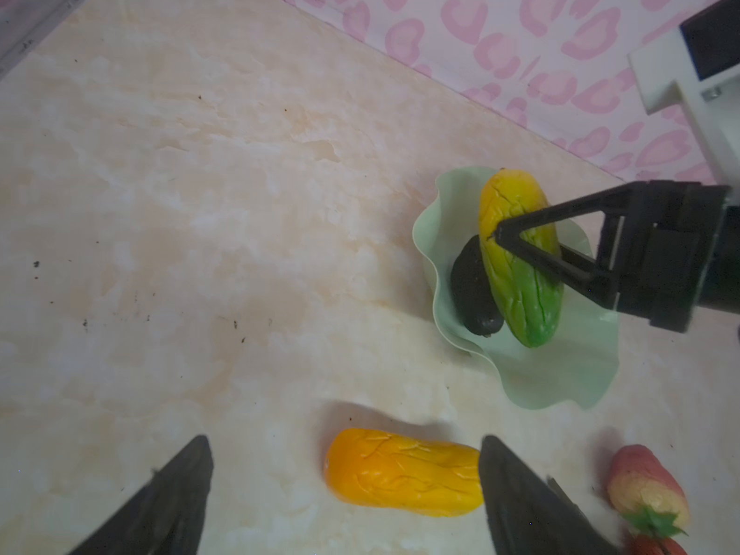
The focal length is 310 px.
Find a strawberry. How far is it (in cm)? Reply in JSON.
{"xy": [648, 499], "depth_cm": 26.3}
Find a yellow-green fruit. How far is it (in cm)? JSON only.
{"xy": [527, 295], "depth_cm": 23.3}
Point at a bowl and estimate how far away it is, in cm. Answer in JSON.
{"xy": [555, 373], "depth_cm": 28.4}
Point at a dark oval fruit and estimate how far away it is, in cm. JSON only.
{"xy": [480, 316], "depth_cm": 28.1}
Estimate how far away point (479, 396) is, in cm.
29.3
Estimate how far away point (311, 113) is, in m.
0.36
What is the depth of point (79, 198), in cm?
23.9
